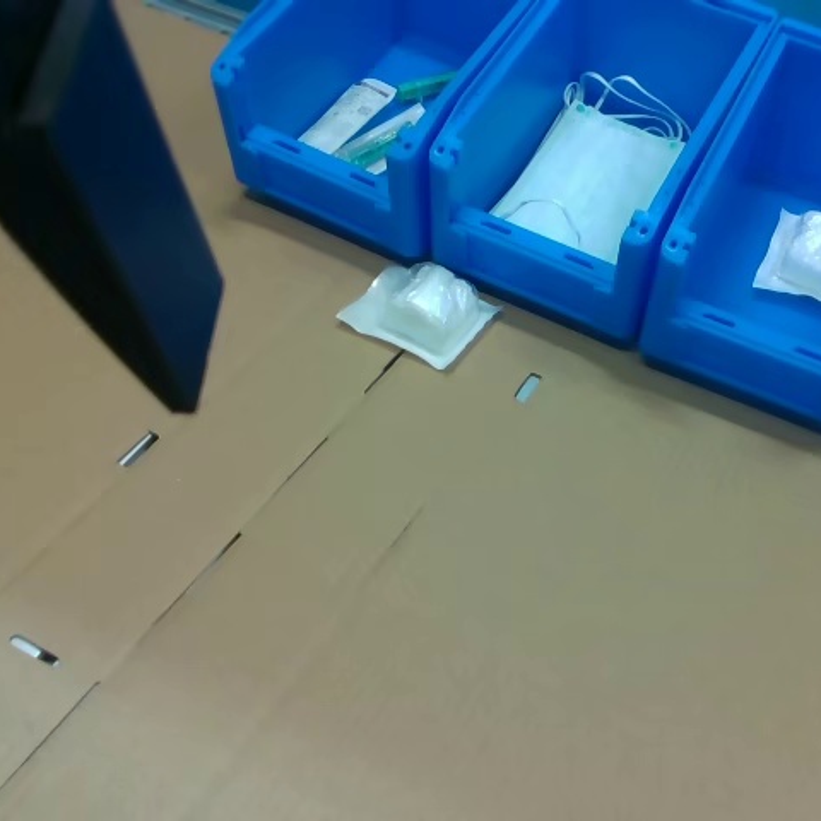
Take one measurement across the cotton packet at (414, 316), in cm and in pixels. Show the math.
True size: about 5.9 cm
Edge pixels: (392, 342), (451, 274)
Apparent size = sqrt((451 - 392)^2 + (342 - 274)^2) = 90 px
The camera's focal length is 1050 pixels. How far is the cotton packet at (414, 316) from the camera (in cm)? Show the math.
Distance from the camera = focal length * true size / apparent size = 1050 * 5.9 / 90 = 68.8 cm
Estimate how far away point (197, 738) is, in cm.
49.4
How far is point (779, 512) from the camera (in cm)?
63.3
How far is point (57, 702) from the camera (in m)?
0.497
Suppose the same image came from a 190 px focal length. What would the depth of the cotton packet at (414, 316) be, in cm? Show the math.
Distance from the camera = focal length * true size / apparent size = 190 * 5.9 / 90 = 12.5 cm
